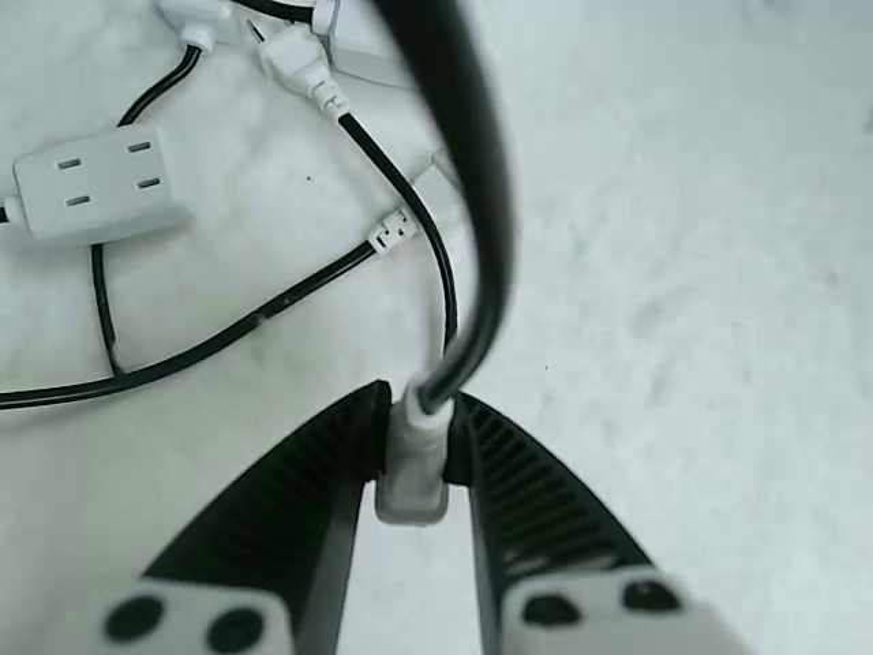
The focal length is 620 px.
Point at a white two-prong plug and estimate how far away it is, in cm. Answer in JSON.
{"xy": [411, 478], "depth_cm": 12.7}
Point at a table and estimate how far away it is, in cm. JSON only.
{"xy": [709, 273], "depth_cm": 21.4}
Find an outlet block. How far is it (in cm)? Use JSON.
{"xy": [102, 184], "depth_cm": 19.4}
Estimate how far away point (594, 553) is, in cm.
8.6
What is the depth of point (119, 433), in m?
0.203
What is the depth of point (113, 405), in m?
0.205
